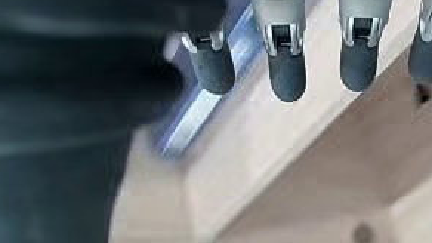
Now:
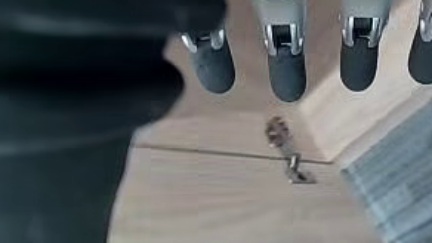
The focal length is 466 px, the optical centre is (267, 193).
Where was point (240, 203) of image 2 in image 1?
out of view
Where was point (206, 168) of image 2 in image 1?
out of view
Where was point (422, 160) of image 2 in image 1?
out of view
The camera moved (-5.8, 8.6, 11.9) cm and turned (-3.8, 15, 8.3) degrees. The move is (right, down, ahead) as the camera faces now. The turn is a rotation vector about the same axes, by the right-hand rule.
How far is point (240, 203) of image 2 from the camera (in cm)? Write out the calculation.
In image 1: out of view, so can't triangulate
Depth ≈ 48.0 cm
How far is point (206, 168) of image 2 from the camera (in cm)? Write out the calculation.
In image 1: out of view, so can't triangulate
Depth ≈ 45.7 cm
